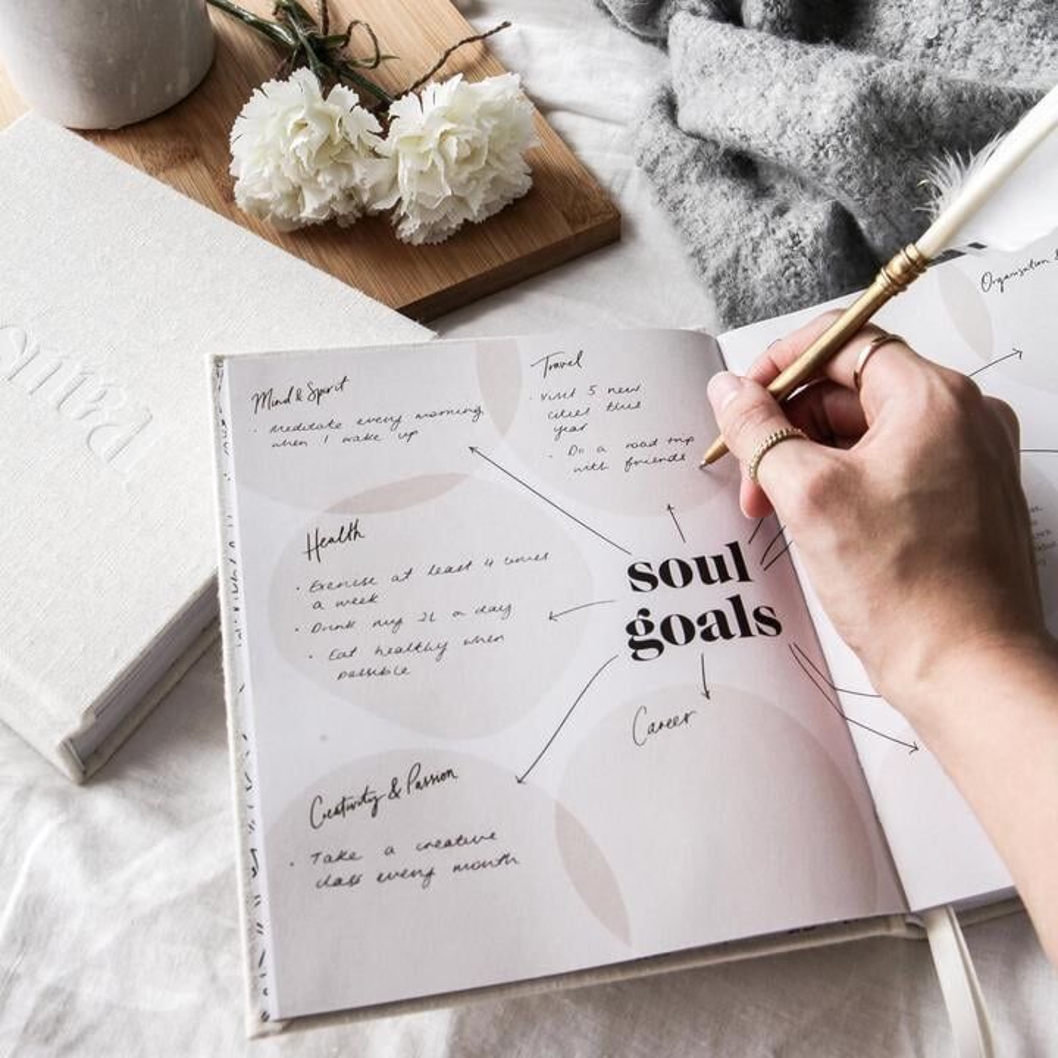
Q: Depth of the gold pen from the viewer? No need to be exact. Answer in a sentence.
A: It's 497 mm away.
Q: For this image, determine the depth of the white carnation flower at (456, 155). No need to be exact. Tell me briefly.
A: Around 582 mm.
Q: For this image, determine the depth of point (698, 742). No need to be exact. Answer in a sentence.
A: I'd estimate 490 mm.
